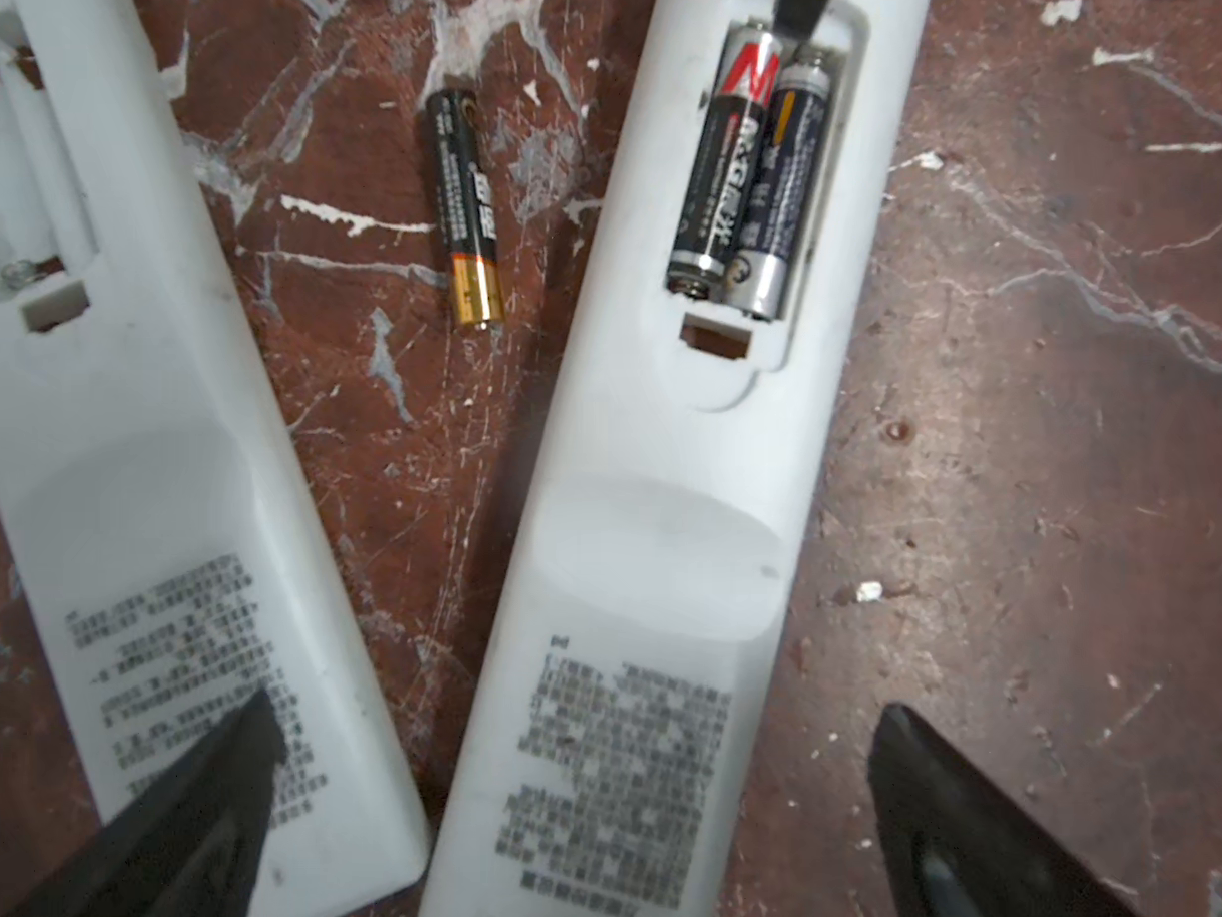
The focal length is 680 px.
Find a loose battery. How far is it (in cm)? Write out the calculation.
Position in the image: (467, 207)
Edge pixels: (449, 89), (478, 324)
Apparent size = sqrt((478 - 449)**2 + (324 - 89)**2) = 237 px
True size ~ 4.3 cm
Distance = focal length * true size / apparent size = 680 * 4.3 / 237 = 12.3 cm
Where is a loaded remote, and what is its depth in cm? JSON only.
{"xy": [654, 510], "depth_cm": 11.4}
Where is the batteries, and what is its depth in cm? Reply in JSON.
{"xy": [736, 175], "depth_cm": 11.8}
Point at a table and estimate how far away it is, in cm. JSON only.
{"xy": [1175, 385], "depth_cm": 13.4}
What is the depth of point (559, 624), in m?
0.114
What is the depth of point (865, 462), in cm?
13.4
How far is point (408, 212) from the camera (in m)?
0.138
